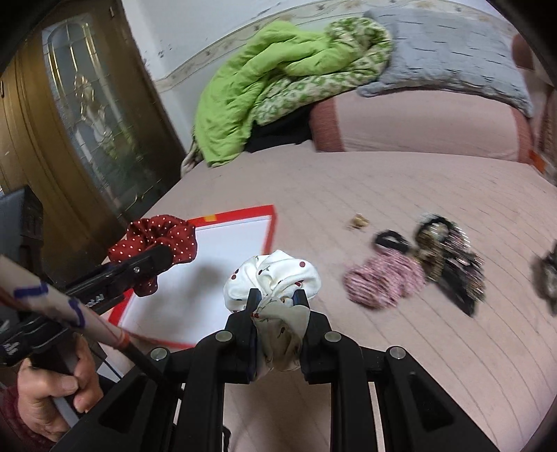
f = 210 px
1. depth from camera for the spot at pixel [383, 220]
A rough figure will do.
Its depth is about 31 cm.
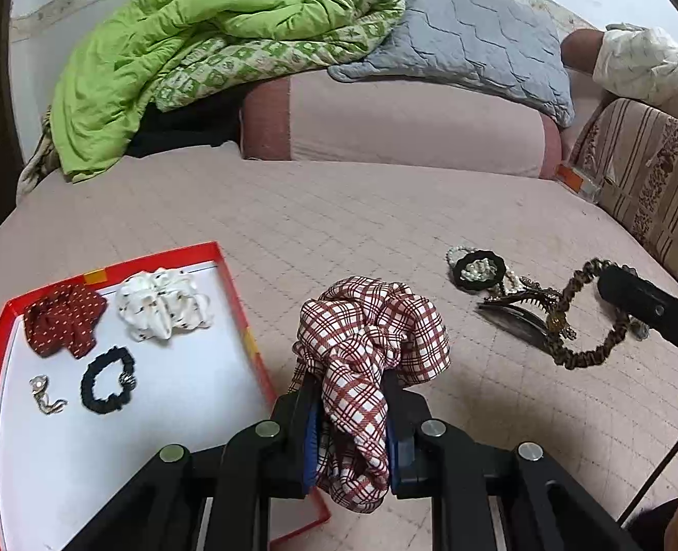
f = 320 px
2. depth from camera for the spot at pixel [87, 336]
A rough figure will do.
Its depth is about 19 cm.
